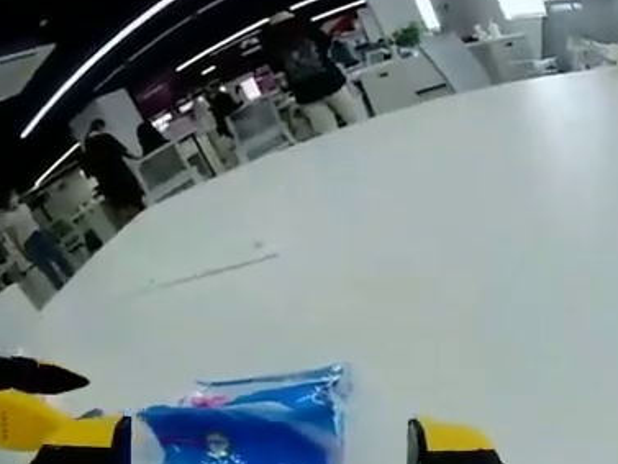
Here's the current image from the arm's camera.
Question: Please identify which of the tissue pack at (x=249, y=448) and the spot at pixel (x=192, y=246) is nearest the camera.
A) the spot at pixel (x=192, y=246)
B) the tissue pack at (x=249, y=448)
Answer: B)

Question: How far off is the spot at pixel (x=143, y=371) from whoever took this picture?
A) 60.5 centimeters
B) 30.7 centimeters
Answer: B)

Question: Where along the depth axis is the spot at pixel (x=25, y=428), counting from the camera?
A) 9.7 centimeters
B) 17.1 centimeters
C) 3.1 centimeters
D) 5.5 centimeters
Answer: A)

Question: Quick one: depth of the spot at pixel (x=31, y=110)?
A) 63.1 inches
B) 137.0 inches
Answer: B)

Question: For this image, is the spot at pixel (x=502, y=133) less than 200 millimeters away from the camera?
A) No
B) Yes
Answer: A)

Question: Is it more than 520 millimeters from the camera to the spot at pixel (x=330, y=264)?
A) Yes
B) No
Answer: B)

